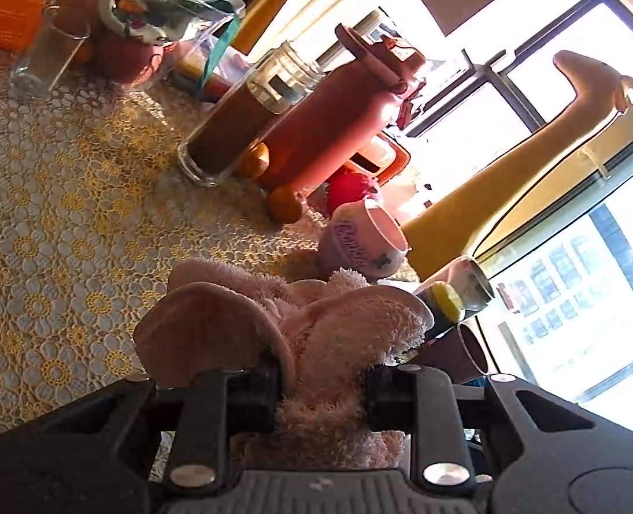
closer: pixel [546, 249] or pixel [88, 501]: pixel [88, 501]
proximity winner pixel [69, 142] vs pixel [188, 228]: pixel [69, 142]
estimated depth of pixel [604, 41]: 220.8 centimetres
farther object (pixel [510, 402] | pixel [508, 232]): pixel [508, 232]
